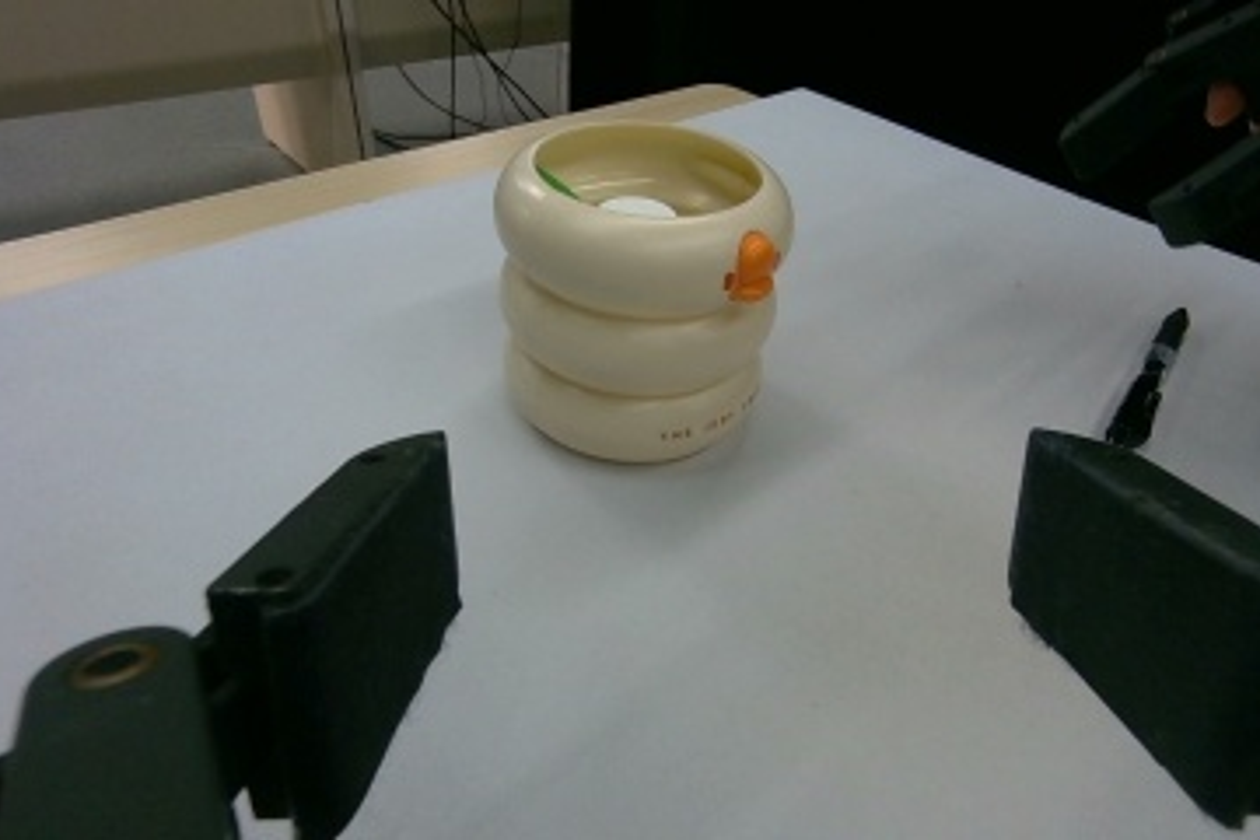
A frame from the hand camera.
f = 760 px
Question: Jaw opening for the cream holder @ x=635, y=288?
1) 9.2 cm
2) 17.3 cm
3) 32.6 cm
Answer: 1

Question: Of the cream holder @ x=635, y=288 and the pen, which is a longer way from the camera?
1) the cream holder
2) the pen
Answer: 2

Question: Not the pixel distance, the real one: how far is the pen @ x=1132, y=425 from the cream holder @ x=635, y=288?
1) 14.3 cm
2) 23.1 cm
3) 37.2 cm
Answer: 2

